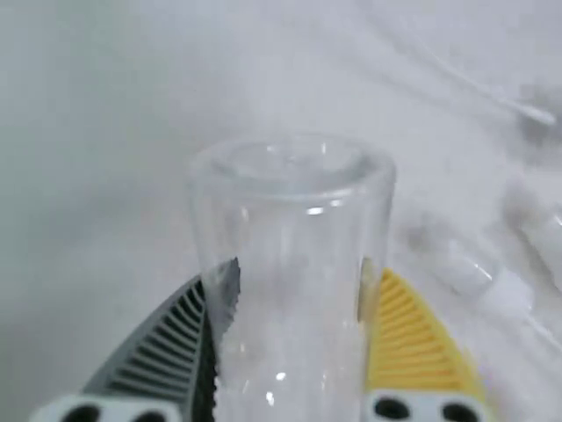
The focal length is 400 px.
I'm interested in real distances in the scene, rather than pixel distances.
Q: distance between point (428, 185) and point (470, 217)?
2.2 centimeters
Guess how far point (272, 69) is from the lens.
17.4 centimeters
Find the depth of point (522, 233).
17.0 centimeters
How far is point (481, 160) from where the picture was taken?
17.1 centimeters
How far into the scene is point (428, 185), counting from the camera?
17.1 centimeters
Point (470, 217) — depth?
17.0 centimeters
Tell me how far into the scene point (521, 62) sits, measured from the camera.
17.4 centimeters
